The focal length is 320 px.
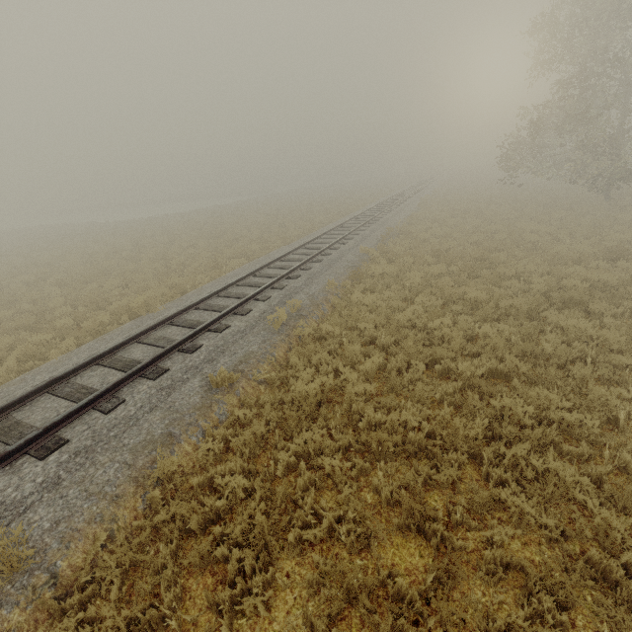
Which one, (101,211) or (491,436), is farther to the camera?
(101,211)

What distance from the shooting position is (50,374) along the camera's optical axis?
745 centimetres

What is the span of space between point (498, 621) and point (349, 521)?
1780mm

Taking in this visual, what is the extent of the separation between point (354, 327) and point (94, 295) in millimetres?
10866

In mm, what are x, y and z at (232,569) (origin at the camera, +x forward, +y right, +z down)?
(3754, -991, 3009)

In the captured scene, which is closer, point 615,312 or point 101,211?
point 615,312

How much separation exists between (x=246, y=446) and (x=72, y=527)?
2.44 metres

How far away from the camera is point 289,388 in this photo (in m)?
7.05

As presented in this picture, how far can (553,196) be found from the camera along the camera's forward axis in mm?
25516

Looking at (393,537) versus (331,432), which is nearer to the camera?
(393,537)

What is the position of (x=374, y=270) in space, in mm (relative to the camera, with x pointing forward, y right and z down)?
(12531, 2330, -1821)

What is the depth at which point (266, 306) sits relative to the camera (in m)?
9.91

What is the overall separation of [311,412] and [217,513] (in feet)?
7.17

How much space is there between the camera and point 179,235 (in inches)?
993

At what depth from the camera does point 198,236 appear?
2339 cm

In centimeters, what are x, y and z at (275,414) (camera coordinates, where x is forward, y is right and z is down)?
(575, -75, 179)

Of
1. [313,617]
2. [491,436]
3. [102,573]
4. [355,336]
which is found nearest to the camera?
[313,617]

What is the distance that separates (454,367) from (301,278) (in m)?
6.88

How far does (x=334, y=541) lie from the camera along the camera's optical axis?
4219 mm

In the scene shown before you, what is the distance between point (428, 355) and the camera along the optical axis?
7.41m

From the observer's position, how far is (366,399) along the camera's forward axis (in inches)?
254

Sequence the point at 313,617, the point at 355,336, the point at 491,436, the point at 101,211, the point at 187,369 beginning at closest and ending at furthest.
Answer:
the point at 313,617
the point at 491,436
the point at 187,369
the point at 355,336
the point at 101,211

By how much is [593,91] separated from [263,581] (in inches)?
1045
